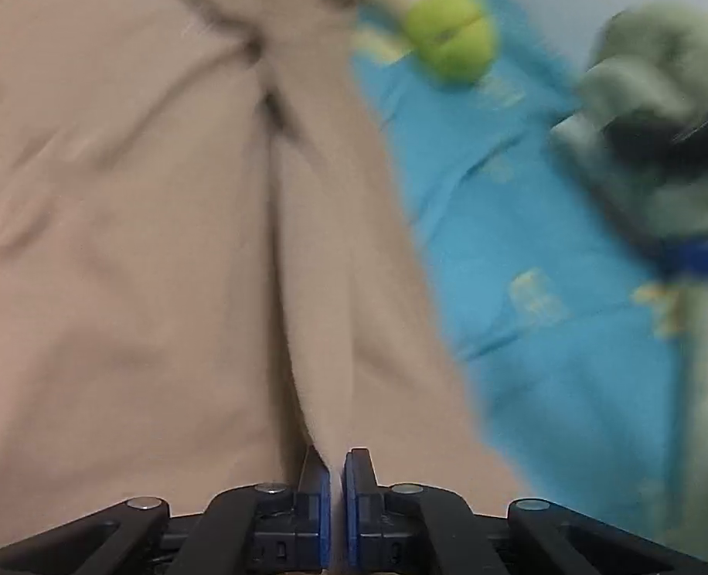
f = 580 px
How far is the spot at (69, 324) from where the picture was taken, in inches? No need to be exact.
about 7 in

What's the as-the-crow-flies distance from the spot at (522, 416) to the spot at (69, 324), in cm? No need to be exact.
about 22 cm

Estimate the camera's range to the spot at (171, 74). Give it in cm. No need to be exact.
about 31 cm

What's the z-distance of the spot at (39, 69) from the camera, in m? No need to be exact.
about 0.27 m

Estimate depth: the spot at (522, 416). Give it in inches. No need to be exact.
about 11 in

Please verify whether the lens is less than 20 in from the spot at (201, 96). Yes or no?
yes

